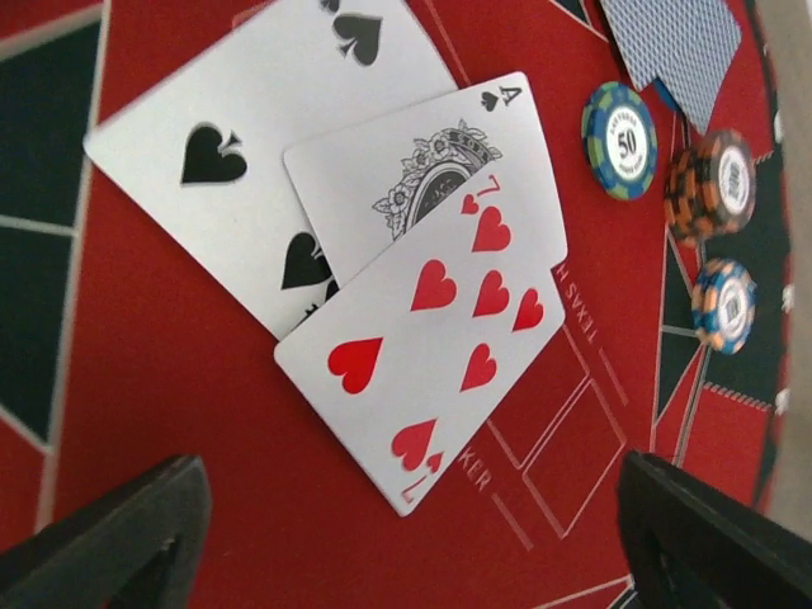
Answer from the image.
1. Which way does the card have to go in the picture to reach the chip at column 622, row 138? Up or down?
Up
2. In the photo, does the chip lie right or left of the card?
Right
